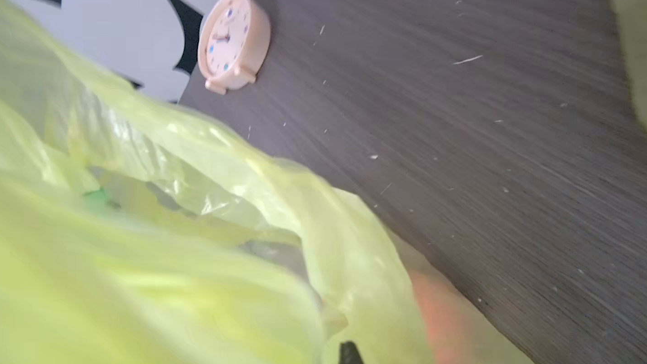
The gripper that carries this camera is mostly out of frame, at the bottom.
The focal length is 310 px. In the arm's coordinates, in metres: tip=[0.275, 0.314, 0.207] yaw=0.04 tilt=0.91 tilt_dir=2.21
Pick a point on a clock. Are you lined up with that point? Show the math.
Clock: at (236, 32)
Going straight down, the gripper lands at: (467, 301)
Error right in the picture ≈ -0.265 m
Error up in the picture ≈ 0.323 m
Picture right, in the arm's axes = (cos(yaw), sin(yaw)) = (cos(0.04), sin(0.04)) = (0.999, 0.040)
Picture up, in the arm's axes = (-sin(yaw), cos(yaw)) = (-0.040, 0.999)
Move = error right · picture right + error up · picture up = -0.265 · (0.999, 0.040) + 0.323 · (-0.040, 0.999) = (-0.278, 0.312) m
Target = tip + move = (0.275, 0.314) + (-0.278, 0.312) = (-0.003, 0.626) m
Length of the move = √((-0.278)² + 0.312²) = 0.418 m
Lined up (within 0.02 m)? 0.418 ≥ 0.02, so no
